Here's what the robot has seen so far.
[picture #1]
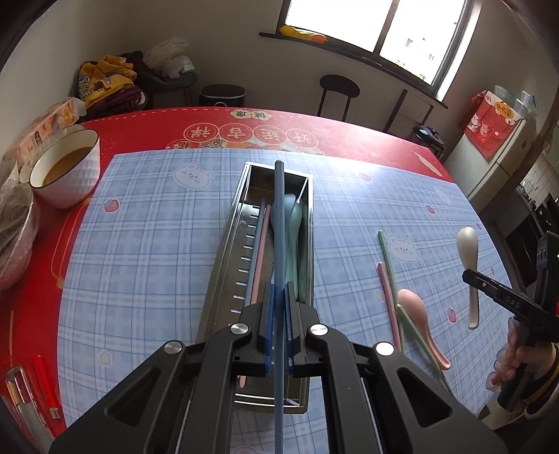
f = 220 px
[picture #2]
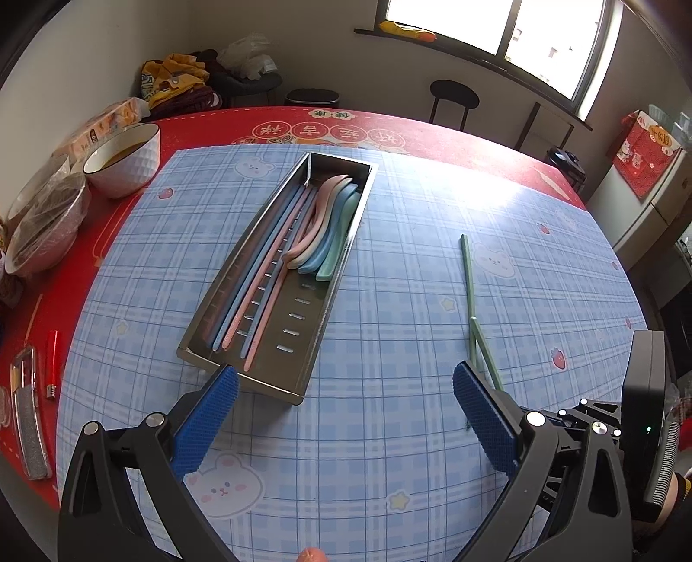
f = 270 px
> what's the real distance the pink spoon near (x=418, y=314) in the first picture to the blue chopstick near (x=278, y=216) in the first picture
About 9.6 inches.
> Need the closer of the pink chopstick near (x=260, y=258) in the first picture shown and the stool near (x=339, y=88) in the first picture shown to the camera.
The nearer one is the pink chopstick.
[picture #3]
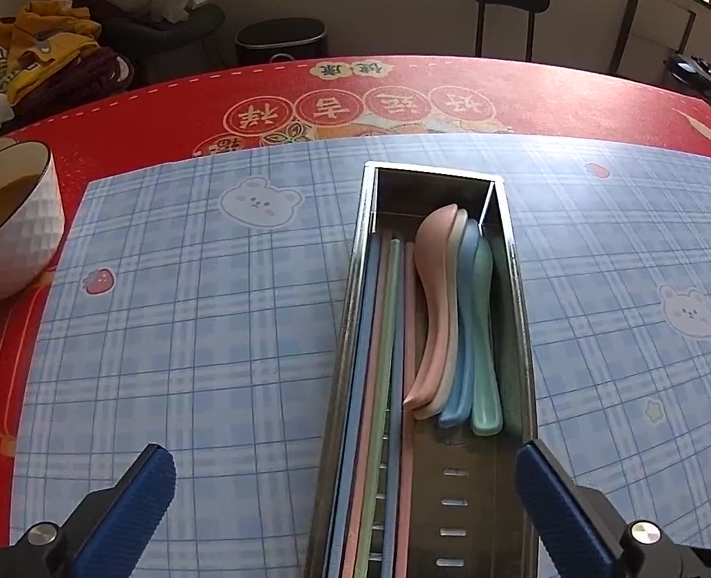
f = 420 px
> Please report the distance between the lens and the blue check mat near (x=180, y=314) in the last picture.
I'd say 10.1 inches.
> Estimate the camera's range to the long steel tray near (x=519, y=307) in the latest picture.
It's roughly 8.4 inches from the lens.
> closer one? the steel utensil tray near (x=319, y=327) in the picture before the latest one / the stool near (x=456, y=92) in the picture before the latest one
It looks like the steel utensil tray is nearer.
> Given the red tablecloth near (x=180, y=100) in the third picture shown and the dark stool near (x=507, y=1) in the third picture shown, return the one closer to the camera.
Going with the red tablecloth.
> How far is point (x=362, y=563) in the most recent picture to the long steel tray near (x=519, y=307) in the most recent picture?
That's roughly 6.0 inches.
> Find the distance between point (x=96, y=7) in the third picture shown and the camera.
25.4 inches or so.
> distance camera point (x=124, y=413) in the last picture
8.4 inches from the camera.
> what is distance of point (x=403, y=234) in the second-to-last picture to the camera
About 11.9 inches from the camera.
